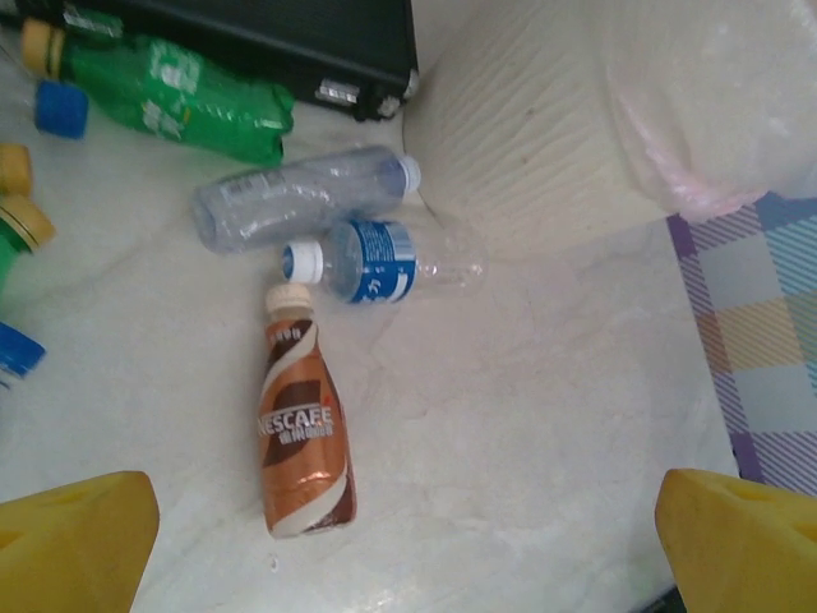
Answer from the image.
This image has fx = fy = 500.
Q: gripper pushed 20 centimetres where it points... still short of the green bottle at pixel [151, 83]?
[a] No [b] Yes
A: b
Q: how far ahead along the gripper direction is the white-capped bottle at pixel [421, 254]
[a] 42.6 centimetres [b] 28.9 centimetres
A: b
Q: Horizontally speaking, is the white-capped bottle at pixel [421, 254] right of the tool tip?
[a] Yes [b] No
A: a
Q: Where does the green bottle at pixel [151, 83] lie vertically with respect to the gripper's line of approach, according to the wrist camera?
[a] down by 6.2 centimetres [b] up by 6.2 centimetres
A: b
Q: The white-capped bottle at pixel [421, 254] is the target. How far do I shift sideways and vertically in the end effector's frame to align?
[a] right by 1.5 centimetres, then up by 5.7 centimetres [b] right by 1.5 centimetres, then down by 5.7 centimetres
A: b
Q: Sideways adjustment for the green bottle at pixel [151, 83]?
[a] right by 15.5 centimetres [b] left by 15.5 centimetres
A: b
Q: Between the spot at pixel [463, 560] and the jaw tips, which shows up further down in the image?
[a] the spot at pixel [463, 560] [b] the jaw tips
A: a
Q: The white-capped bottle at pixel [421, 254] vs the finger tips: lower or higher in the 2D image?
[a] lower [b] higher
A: b
